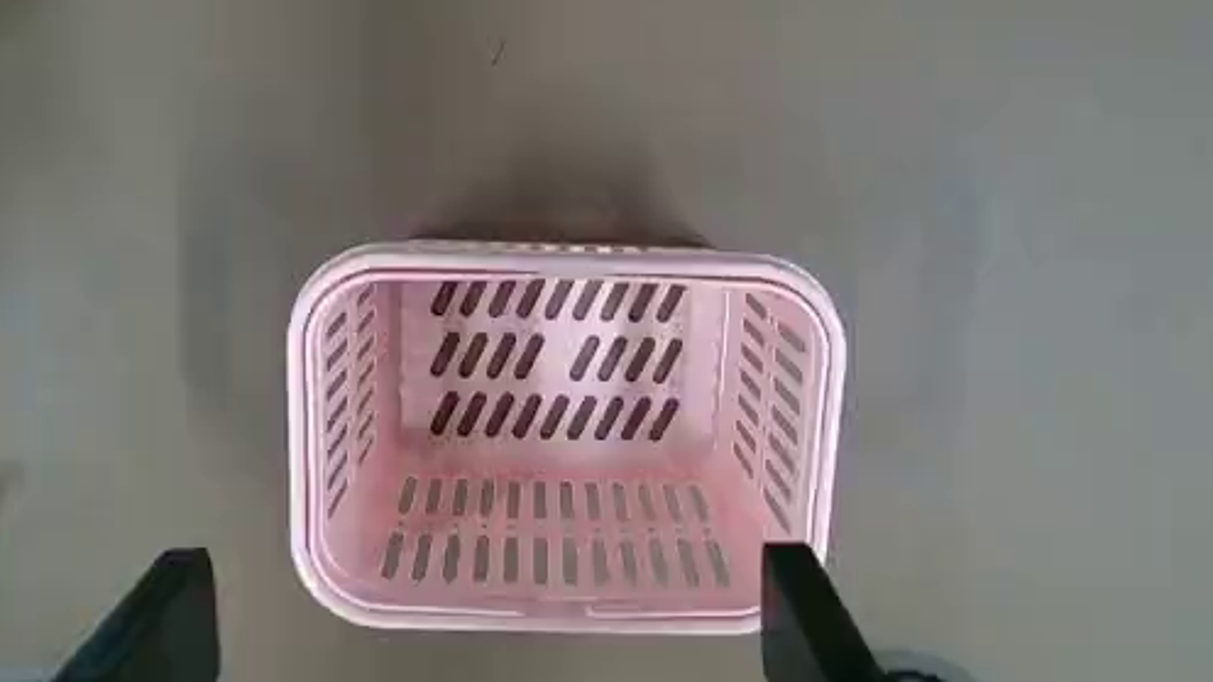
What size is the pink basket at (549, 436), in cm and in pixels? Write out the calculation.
Real size ≈ 27.5 cm
Opposite edges: (292, 432), (834, 445)
Apparent size = sqrt((834 - 292)^2 + (445 - 432)^2) = 542 px
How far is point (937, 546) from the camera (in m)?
0.649
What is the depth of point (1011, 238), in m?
0.612
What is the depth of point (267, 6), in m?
0.582
